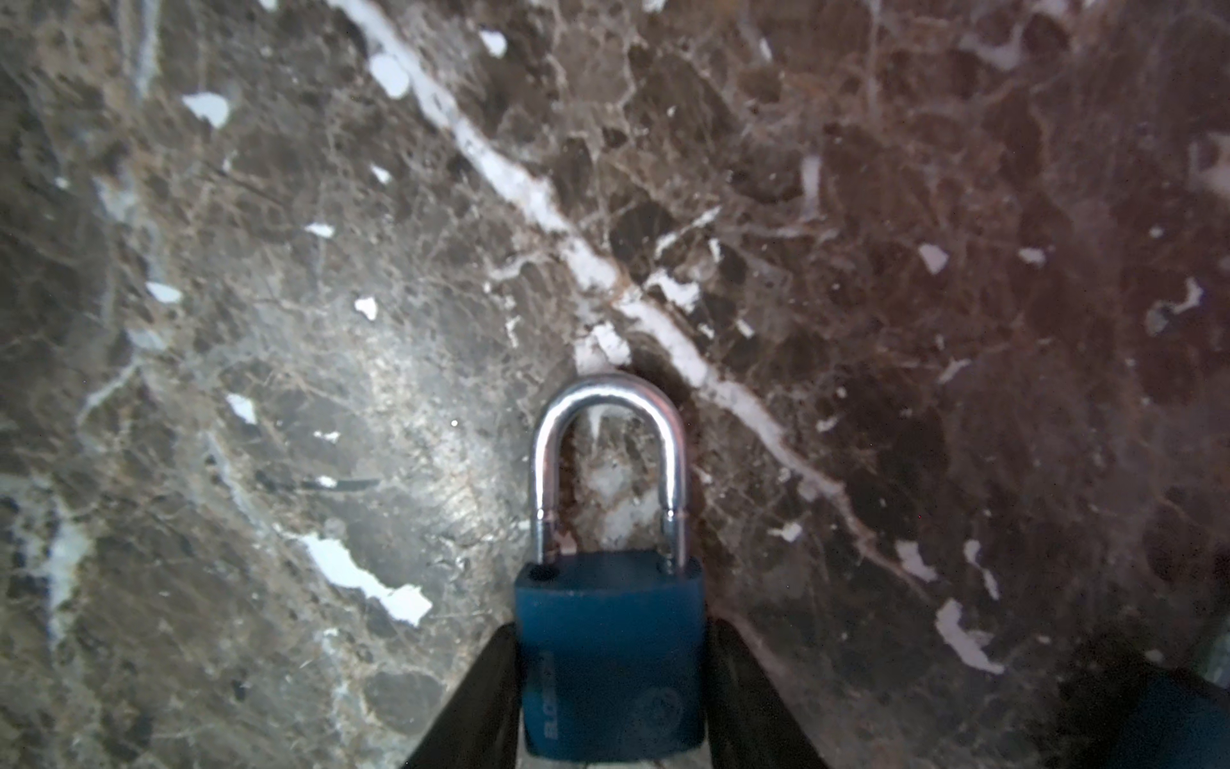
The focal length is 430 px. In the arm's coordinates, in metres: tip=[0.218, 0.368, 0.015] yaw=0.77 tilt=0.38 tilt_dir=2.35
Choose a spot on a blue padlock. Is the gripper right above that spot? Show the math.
Blue padlock: at (613, 659)
Going straight down, the gripper lands at: (604, 645)
Offset right in the image ~ 0.001 m
Offset up in the image ~ 0.006 m, ignoring height (the point only appears below the landing spot because of the viewpoint)
Image right, in the arm's axes = (cos(yaw), sin(yaw)) = (cos(0.77), sin(0.77)) = (0.718, 0.696)
Image up, in the arm's axes = (-sin(yaw), cos(yaw)) = (-0.696, 0.718)
Move = offset right * image right + offset up * image up = 0.001 * (0.718, 0.696) + 0.006 * (-0.696, 0.718) = (-0.003, 0.005) m
New position = tip + move = (0.218, 0.368) + (-0.003, 0.005) = (0.215, 0.373) m
Length of the move = sqrt((-0.003)**2 + 0.005**2) = 0.006 m
Lined up (within 0.02 m)? 0.006 < 0.02, so yes
